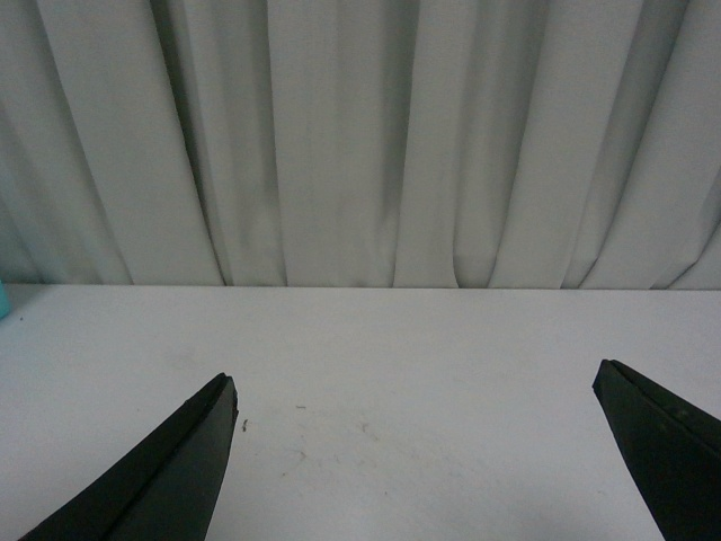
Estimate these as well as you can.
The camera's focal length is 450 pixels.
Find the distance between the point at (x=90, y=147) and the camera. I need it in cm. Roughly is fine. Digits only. 50
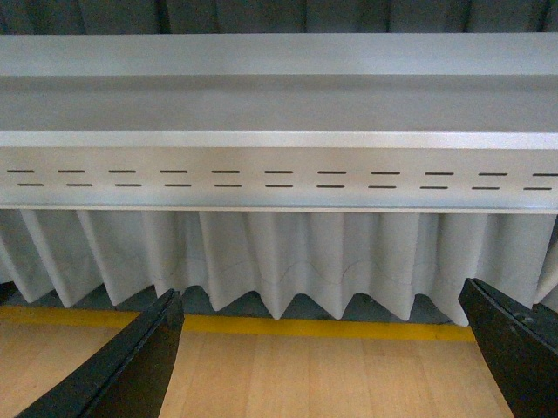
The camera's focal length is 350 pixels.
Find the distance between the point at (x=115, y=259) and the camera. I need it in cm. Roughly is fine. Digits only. 80
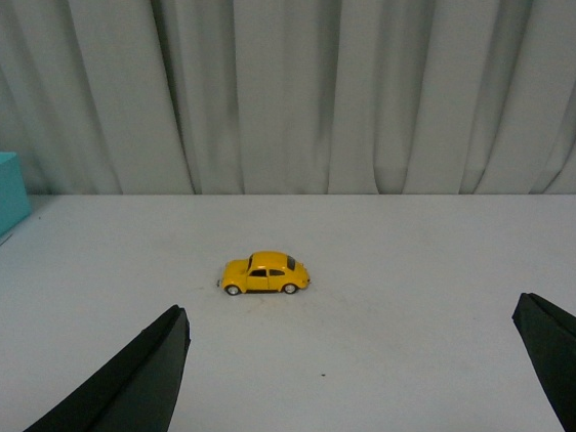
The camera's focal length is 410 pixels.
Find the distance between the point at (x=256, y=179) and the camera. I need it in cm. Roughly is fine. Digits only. 62
